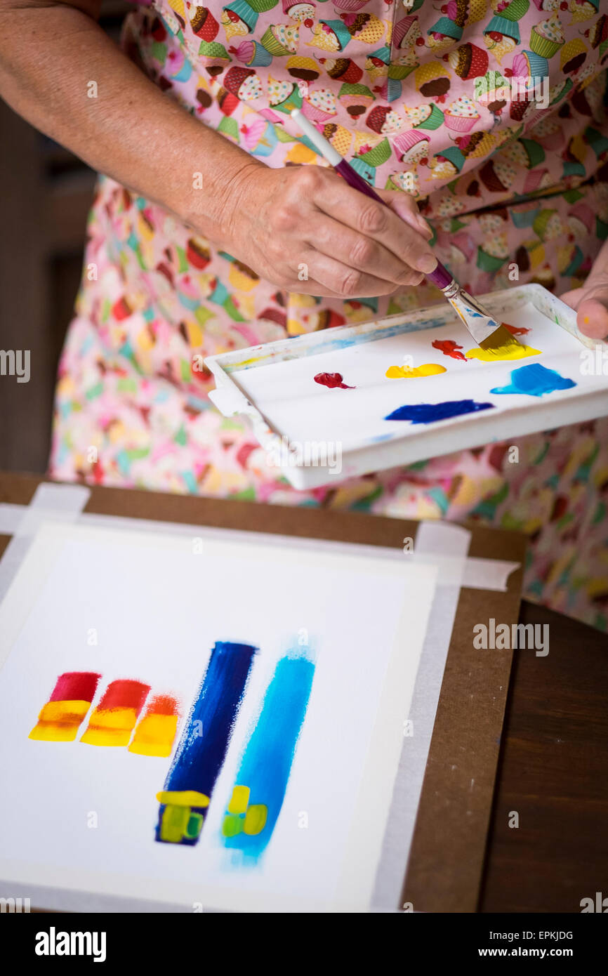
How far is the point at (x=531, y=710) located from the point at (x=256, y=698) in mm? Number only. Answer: 141
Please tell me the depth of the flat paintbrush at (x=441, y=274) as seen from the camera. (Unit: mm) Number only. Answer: 749
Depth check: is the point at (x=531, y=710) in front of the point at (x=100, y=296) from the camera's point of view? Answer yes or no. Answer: yes
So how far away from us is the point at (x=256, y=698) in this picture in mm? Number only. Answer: 718
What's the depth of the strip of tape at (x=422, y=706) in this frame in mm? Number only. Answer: 713
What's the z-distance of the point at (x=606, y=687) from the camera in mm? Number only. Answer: 730
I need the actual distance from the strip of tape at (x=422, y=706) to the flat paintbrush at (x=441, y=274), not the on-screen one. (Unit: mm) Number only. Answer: 228
